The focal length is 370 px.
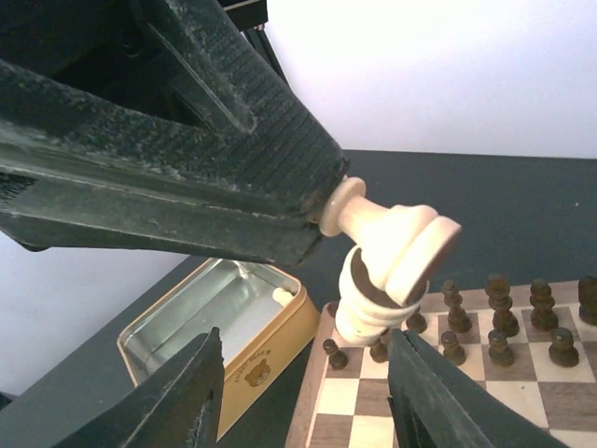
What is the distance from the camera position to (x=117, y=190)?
6.5cm

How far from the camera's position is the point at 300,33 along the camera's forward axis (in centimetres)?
66.4

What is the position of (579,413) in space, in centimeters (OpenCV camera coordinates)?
(16.7, 11.1, 21.2)

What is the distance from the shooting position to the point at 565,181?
400 mm

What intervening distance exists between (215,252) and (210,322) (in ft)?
1.424

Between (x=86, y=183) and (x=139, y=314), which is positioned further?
(x=139, y=314)

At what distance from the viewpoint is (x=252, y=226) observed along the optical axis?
0.066m

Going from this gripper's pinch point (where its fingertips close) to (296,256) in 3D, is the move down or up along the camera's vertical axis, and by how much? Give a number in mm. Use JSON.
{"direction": "up", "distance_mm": 28}

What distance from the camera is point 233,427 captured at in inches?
13.25

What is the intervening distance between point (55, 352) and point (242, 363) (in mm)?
478

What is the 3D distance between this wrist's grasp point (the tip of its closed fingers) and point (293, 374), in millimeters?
282

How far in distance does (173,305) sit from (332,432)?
28.5cm

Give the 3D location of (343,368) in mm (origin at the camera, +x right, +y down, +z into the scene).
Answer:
(41, 120, 306)

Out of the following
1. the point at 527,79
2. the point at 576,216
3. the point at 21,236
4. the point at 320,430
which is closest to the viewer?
the point at 21,236

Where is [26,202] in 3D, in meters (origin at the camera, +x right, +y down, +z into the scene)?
(-0.054, -0.005, 0.072)

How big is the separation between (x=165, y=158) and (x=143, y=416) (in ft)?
0.129

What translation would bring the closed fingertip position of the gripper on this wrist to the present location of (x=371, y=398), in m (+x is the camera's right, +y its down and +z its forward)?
(0.056, 0.098, 0.179)

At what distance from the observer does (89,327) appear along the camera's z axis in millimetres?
648

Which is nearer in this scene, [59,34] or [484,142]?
[59,34]

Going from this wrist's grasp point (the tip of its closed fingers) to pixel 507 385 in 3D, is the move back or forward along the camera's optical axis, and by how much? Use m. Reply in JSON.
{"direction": "forward", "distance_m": 0.144}

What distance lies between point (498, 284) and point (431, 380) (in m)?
0.214

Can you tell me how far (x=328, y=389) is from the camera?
296 mm

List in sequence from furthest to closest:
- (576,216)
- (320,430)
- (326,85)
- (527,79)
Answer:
(326,85) > (527,79) > (576,216) > (320,430)

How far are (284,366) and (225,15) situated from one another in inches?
13.53

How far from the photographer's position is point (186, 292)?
48.4 centimetres

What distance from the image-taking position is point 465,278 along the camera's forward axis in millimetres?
353
